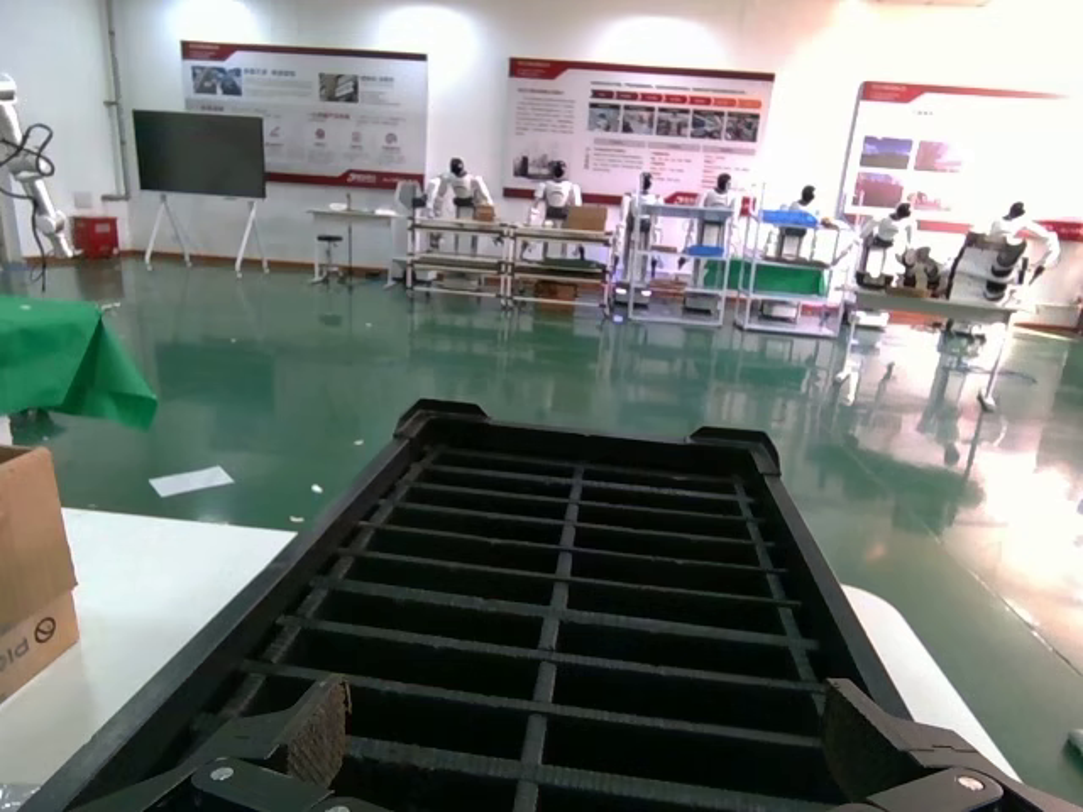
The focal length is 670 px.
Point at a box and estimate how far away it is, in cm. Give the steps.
Position in the image: (39, 630)
Opposite edges: (38, 449), (38, 672)
Apparent size = 672 - 449 = 223 px
Physical size ≈ 16.9 cm
Distance = focal length · physical size / apparent size = 670 · 16.9 / 223 = 50.8 cm
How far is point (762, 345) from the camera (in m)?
5.411
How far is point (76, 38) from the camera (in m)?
5.966
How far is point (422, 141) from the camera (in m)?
6.158
